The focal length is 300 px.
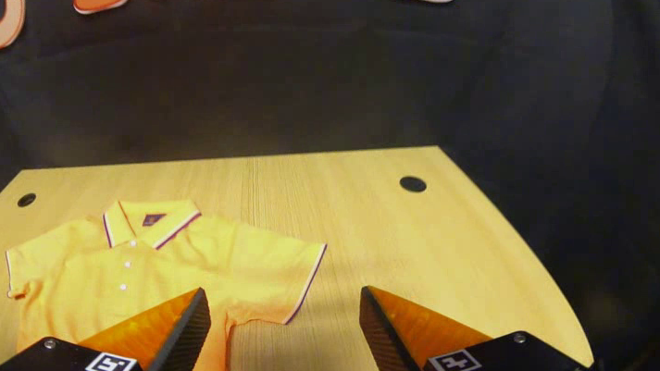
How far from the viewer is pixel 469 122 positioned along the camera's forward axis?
0.638m

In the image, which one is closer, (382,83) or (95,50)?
(95,50)

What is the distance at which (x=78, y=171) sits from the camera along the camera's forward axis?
0.502 metres

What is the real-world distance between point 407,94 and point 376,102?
0.230 feet

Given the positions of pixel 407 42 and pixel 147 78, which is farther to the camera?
pixel 407 42

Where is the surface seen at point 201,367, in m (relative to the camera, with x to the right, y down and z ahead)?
(-0.124, 0.227, 0.240)

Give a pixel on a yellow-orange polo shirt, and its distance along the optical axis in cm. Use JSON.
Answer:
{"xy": [148, 269], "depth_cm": 32.8}

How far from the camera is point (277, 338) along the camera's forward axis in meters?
0.296

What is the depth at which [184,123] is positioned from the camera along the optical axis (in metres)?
0.512

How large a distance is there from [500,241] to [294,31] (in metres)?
0.521

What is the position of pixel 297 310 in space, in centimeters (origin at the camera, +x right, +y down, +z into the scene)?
(-3.3, 17.2, 33.1)

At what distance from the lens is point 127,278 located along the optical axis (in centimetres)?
31.3

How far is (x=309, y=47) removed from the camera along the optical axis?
449mm

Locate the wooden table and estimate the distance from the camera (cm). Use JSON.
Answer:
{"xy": [426, 241], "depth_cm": 44.4}

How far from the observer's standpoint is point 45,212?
1.248ft

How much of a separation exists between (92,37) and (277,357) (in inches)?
23.92

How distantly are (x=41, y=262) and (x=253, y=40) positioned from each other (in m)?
0.551

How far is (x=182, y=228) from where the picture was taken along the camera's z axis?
0.407 m

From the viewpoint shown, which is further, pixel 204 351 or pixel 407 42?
pixel 407 42
